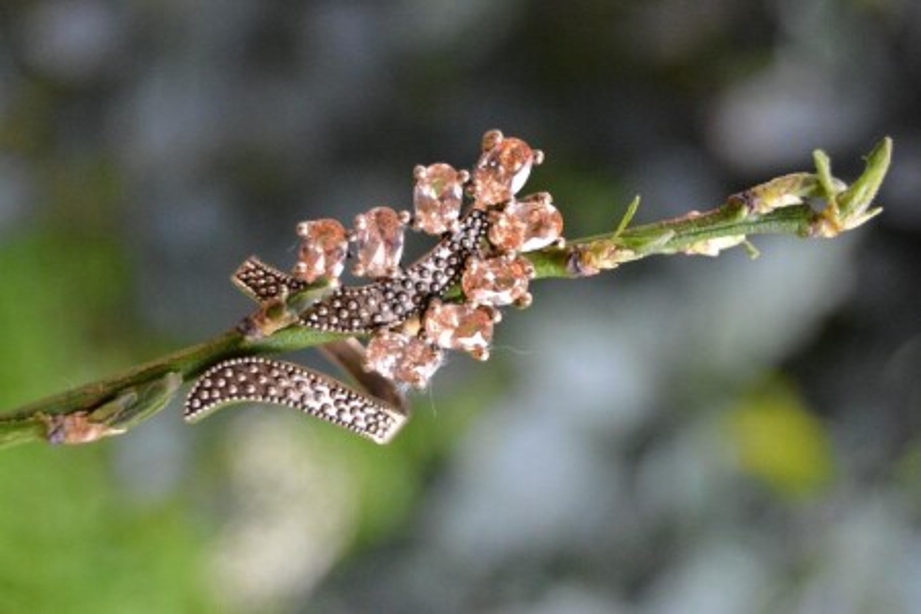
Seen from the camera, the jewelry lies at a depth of 6 inches.
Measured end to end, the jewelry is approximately 1 inch.
